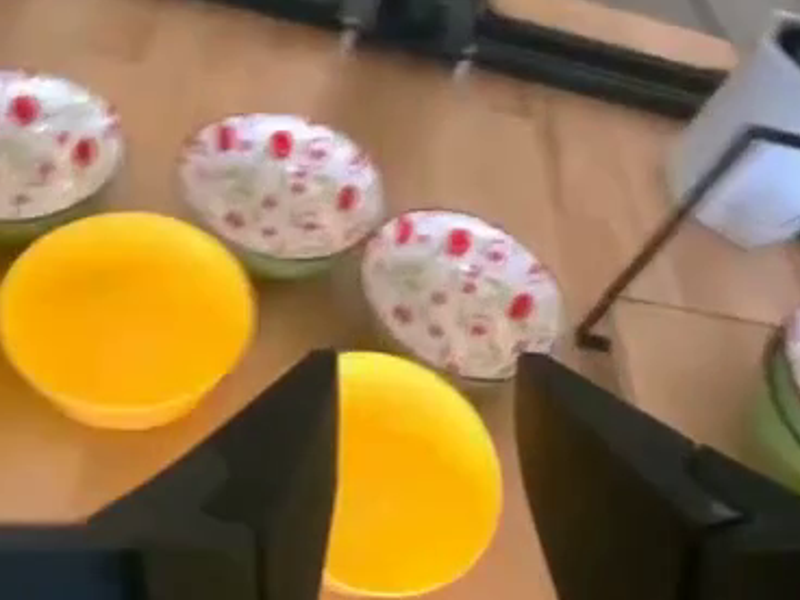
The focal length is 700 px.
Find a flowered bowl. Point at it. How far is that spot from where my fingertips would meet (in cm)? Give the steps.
Where the fingertips would meet: pixel (430, 391), depth ≈ 10.9 cm
Flowered bowl: pixel (464, 298), depth ≈ 46.2 cm
Forward = object depth - fingertip depth = 46.2 - 10.9 = 35.3 cm
Right of the fingertips ≈ 5.6 cm
Down from the fingertips ≈ -0.1 cm
Total distance = √(forward² + right² + down²) = √(35.3² + 5.6² + (-0.1)²) = 35.7 cm
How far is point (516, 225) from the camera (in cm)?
57.9
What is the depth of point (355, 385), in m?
0.411
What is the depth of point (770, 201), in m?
0.551
